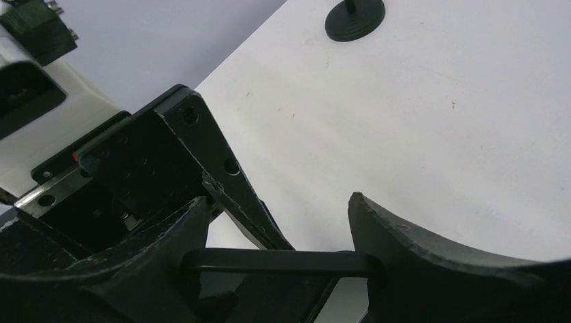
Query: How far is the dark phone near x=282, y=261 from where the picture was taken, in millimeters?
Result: about 93 mm
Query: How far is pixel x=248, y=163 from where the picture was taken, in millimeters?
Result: about 477 mm
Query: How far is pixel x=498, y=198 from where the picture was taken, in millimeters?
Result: about 302 mm
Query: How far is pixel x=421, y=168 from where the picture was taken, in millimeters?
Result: about 351 mm
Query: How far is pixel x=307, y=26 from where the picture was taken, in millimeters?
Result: about 589 mm
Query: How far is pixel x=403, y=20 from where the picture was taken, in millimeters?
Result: about 483 mm
